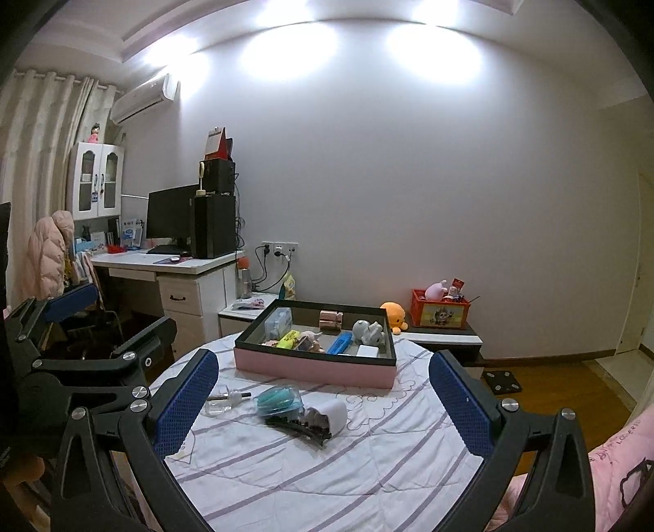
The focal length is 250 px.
I need to know: is the blue highlighter at (340, 342) nearer the camera than the white cup at (329, 413) is? no
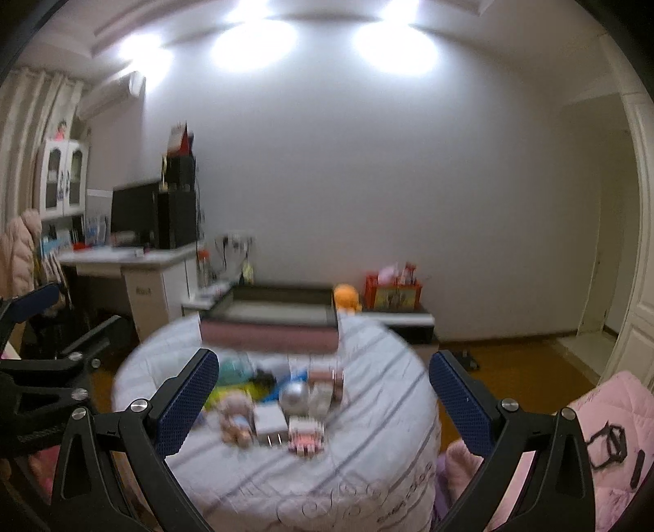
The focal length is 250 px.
I need to know: is the striped cloth at (367, 463) nearer the camera than the silver ball at (295, 395) is? yes
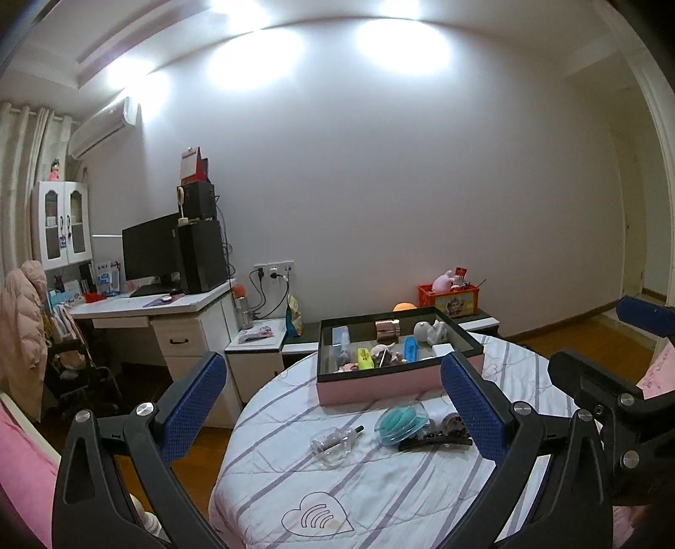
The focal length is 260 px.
I need to know: is the teal round case at (399, 421) nearer the camera than the monitor at (152, 254) is? yes
